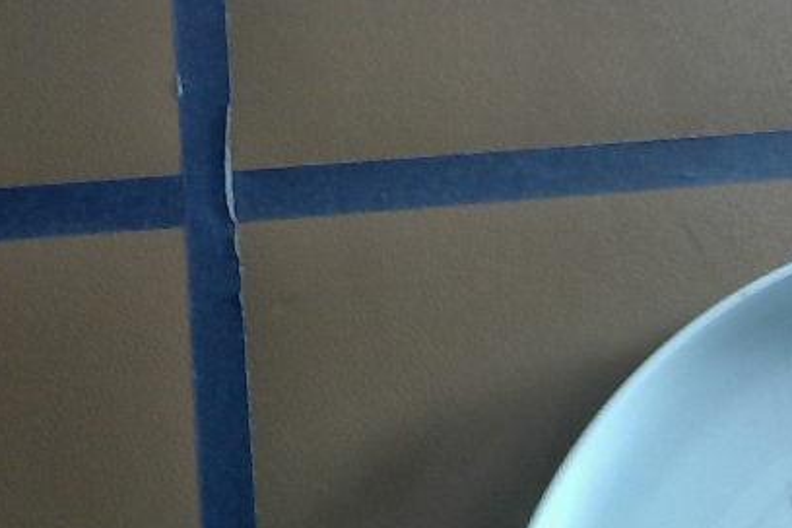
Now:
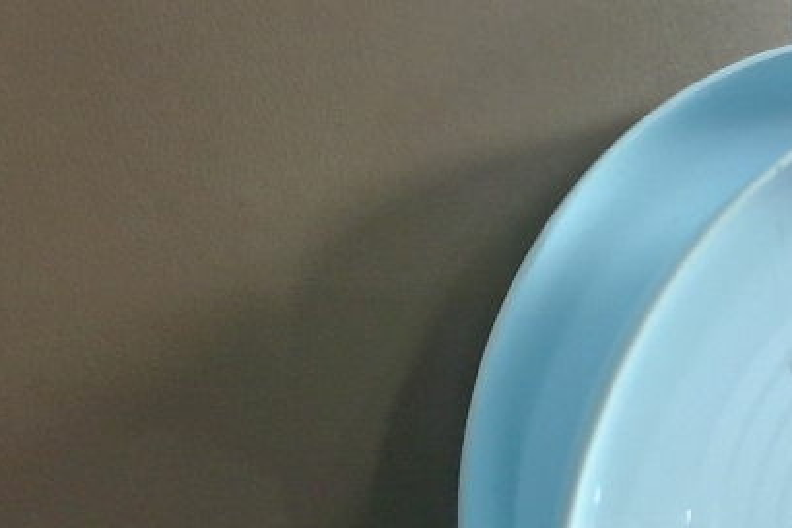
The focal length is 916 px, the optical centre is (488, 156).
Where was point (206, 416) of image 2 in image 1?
out of view
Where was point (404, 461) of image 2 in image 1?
out of view
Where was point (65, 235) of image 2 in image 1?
out of view
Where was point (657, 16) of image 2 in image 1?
out of view
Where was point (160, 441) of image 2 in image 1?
out of view
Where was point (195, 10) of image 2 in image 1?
out of view
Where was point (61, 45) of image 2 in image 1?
out of view
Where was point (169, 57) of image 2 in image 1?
out of view
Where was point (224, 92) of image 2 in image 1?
out of view
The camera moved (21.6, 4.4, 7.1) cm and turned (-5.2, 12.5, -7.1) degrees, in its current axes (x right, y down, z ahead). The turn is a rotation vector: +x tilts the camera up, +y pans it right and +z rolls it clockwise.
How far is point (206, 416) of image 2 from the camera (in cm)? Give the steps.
Same point in image 1: out of view, so can't triangulate
Depth ≈ 17.2 cm
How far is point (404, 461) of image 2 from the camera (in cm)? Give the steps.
Same point in image 1: out of view, so can't triangulate
Depth ≈ 18.4 cm
